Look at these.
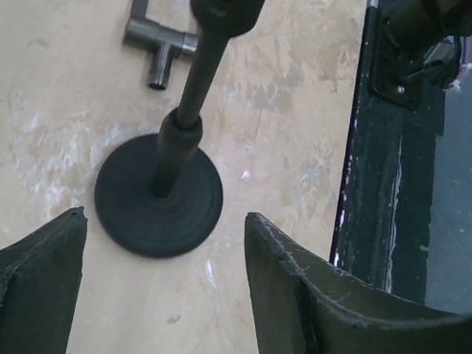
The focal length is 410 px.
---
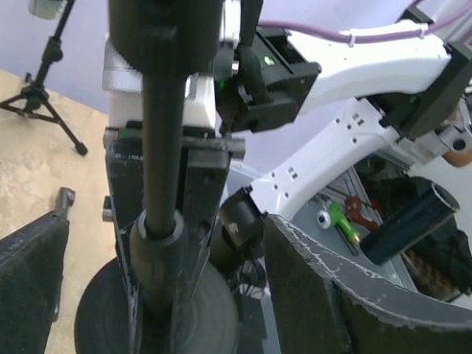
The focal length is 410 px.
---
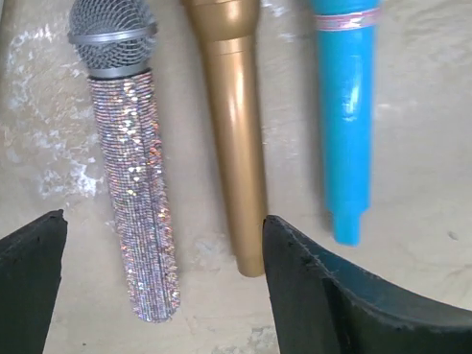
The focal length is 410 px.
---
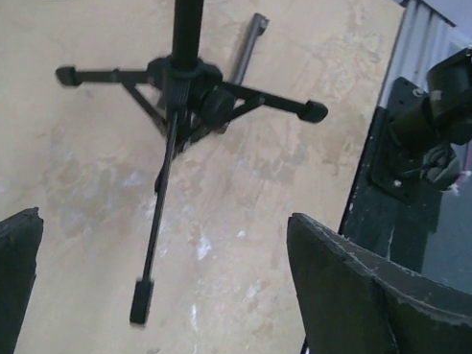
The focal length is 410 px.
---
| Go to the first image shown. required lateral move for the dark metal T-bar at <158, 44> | Left. |
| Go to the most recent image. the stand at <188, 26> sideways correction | Right by 9 millimeters. |
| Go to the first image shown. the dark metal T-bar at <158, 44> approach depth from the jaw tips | 258 millimeters. |
